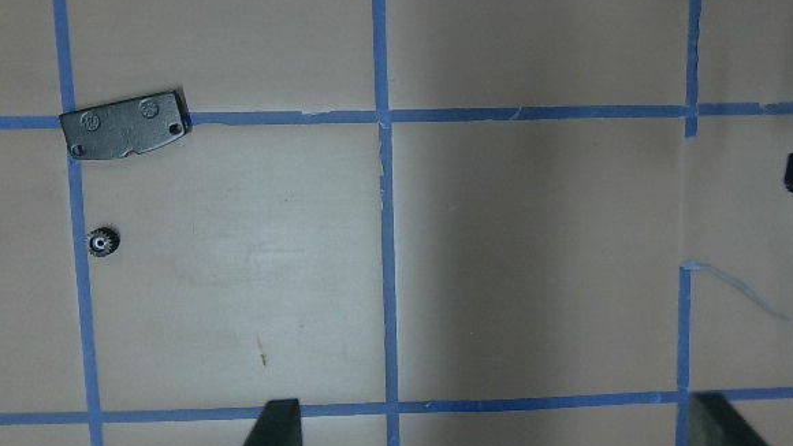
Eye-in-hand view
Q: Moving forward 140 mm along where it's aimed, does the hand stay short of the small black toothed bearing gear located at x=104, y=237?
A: Yep
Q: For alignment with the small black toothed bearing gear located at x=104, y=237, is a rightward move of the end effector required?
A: Nope
